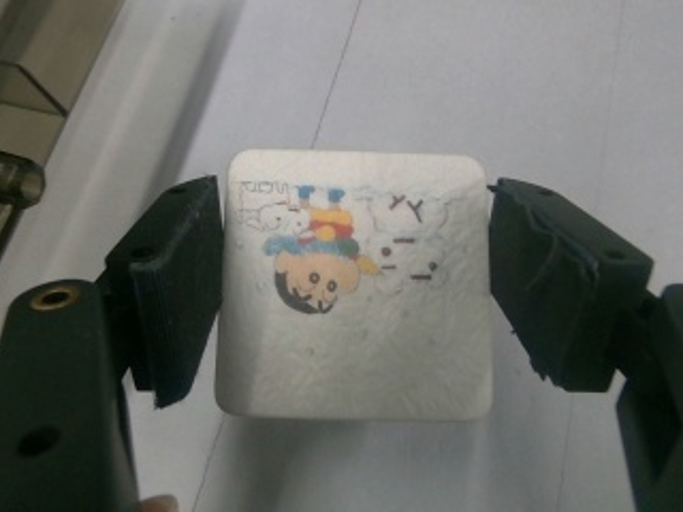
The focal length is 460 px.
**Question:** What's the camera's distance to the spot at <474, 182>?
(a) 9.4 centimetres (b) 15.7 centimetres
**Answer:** a

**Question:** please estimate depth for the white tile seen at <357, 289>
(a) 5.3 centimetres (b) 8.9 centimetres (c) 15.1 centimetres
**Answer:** b

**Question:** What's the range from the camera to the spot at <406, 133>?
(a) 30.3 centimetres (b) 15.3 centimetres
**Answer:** b

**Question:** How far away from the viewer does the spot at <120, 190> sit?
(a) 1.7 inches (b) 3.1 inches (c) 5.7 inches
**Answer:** c

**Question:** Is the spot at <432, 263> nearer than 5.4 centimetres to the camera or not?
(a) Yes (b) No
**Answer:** b

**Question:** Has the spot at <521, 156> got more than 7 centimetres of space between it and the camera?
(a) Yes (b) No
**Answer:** a

